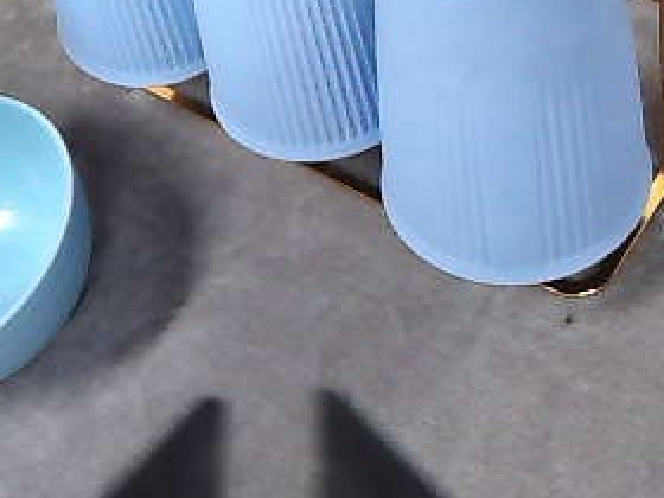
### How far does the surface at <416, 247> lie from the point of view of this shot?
0.329 metres

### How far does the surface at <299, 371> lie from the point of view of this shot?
0.371 metres

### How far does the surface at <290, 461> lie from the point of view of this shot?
0.356 metres

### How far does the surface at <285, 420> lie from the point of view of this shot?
0.363 metres

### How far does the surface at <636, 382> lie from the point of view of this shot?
0.340 metres

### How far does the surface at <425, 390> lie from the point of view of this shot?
0.356 metres

